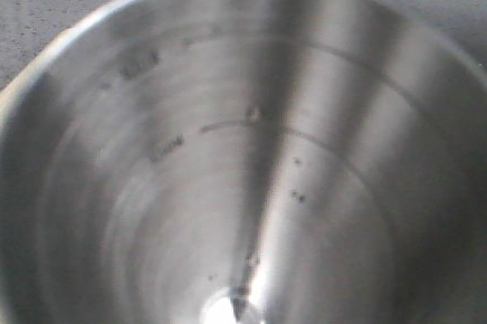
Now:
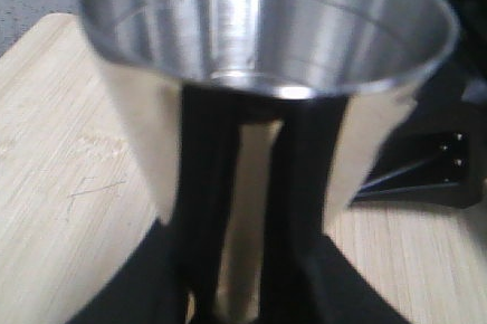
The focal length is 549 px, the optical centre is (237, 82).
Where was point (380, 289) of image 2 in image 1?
hidden
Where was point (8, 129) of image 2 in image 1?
hidden
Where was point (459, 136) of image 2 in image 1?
moved
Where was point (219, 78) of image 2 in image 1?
moved
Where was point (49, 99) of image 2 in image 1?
hidden
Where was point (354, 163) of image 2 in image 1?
moved
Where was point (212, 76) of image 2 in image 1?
moved
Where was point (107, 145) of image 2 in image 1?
hidden
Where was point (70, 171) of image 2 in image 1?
hidden
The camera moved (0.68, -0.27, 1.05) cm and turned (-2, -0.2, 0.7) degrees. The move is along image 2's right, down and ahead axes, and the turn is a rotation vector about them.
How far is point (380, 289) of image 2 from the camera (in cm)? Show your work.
Same point in image 1: hidden, so can't triangulate
Depth ≈ 17.1 cm
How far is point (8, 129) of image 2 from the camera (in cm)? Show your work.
Same point in image 1: hidden, so can't triangulate
Depth ≈ 21.7 cm
